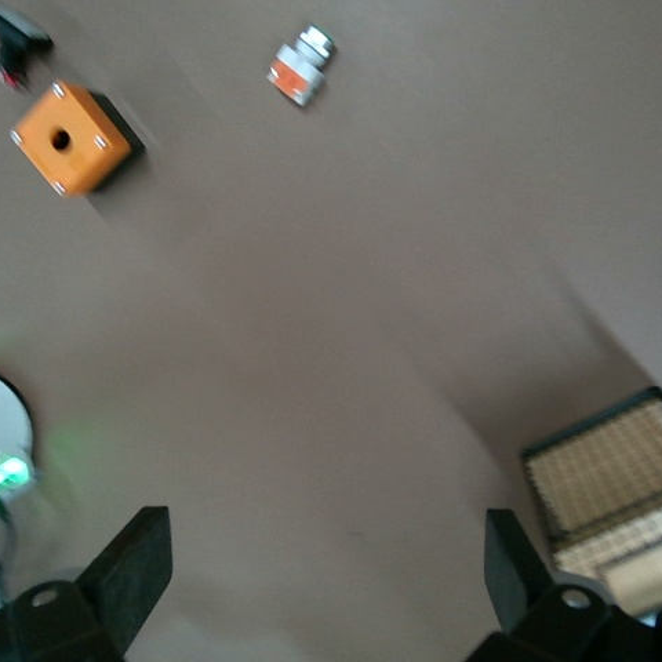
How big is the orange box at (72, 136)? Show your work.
Physical size ≈ 9.4 cm
Edges: (37, 168), (110, 104)
Size in pixels = sqrt((110 - 37)^2 + (168 - 104)^2) = 97 px
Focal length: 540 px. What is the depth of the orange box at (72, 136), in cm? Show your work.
Depth = focal length * physical size / size in pixels = 540 * 9.4 / 97 = 52.3 cm
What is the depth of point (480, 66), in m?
0.487
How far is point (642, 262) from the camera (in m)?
0.515
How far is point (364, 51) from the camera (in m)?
0.497
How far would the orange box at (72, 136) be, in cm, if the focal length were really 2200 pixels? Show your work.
Depth = focal length * physical size / size in pixels = 2200 * 9.4 / 97 = 213.2 cm
